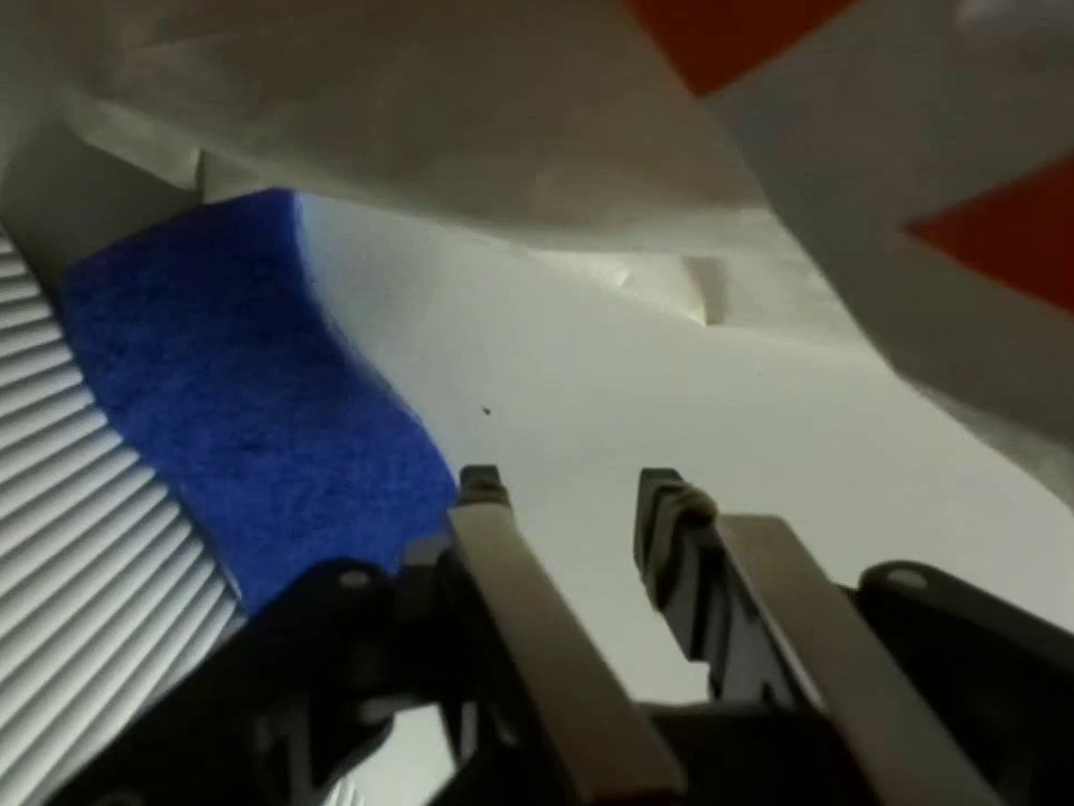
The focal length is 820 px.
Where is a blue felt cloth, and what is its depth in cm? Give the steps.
Location: (272, 432)
Opposite edges: (150, 463), (348, 350)
Size in pixels = sqrt((348 - 150)^2 + (463 - 350)^2) = 228 px
Physical size ≈ 6.0 cm
Depth = focal length * physical size / size in pixels = 820 * 6.0 / 228 = 21.6 cm
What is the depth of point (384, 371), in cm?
21.4
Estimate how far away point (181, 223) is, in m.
0.205
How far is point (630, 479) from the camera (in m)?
0.210
